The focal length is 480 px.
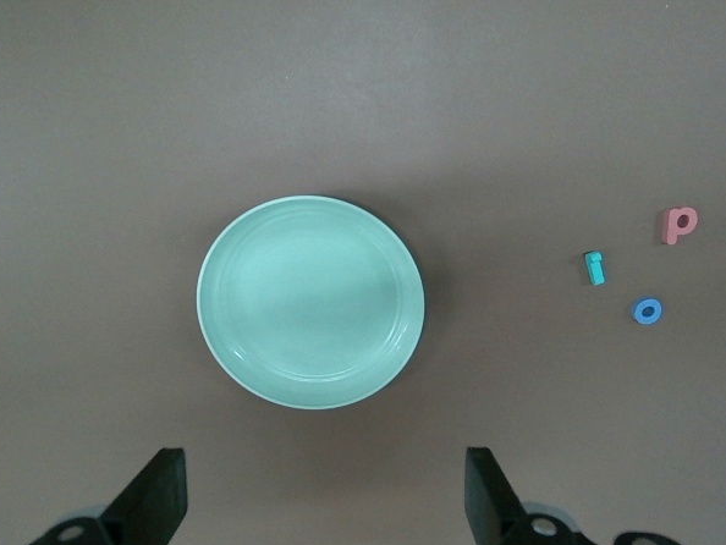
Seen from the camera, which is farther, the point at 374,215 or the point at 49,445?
the point at 49,445

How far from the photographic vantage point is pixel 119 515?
0.113 meters

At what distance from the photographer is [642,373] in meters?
0.458

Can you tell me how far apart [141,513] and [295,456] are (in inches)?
15.31

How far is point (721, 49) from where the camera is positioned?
378 millimetres

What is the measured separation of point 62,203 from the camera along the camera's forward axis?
0.411 m

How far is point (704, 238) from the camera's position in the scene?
1.381 ft

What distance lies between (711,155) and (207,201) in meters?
0.431

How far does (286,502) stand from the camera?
50.1cm

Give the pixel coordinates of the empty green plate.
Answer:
(309, 302)

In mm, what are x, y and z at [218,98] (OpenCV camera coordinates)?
(-119, -143, 388)

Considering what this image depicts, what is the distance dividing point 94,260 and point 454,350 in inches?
13.48

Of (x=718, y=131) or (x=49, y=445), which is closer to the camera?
(x=718, y=131)

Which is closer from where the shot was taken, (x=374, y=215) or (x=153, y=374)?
(x=374, y=215)

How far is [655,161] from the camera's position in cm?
40.2

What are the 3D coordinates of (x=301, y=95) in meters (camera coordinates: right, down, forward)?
(-0.051, -0.144, 0.388)

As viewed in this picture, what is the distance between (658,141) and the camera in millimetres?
398

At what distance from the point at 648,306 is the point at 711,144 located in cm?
14.6
